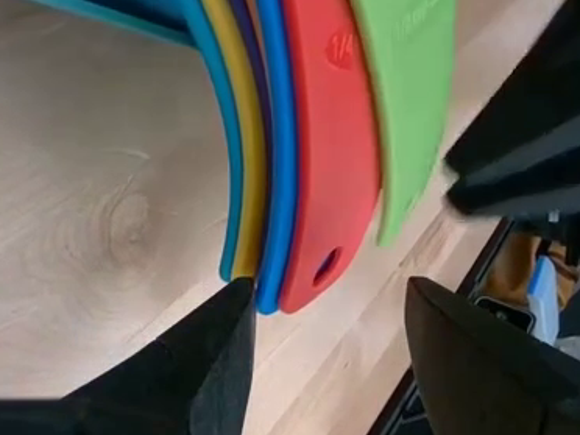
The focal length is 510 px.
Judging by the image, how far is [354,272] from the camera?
10.66 inches

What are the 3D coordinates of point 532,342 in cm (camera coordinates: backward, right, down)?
(-7.5, 3.6, 1.8)

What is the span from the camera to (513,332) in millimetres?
79

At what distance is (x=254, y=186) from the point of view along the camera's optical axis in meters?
0.112

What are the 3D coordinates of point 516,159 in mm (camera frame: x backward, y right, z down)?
(-152, 68, -17)

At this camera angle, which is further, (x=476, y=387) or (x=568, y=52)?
(x=568, y=52)

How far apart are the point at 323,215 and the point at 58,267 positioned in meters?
0.076

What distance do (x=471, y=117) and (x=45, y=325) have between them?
314 millimetres

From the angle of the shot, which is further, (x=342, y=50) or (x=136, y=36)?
(x=136, y=36)

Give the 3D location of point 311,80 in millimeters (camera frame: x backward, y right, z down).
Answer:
(-96, 4, -26)

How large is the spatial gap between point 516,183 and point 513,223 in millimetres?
369

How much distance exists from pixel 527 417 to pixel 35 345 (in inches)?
4.89

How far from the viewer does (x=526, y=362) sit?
0.069m

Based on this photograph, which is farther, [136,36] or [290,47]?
[136,36]

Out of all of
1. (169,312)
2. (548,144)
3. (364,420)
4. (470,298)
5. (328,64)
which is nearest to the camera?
(328,64)

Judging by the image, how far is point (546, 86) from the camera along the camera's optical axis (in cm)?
15.1

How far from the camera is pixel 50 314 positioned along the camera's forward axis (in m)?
0.139

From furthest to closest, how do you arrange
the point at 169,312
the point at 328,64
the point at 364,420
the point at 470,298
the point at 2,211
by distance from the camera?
the point at 470,298, the point at 364,420, the point at 169,312, the point at 2,211, the point at 328,64

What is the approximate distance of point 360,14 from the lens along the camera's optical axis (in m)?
0.098

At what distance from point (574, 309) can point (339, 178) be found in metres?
1.330

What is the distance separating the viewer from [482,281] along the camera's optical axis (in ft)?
1.436

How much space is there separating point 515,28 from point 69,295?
0.388 metres

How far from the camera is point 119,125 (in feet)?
0.472
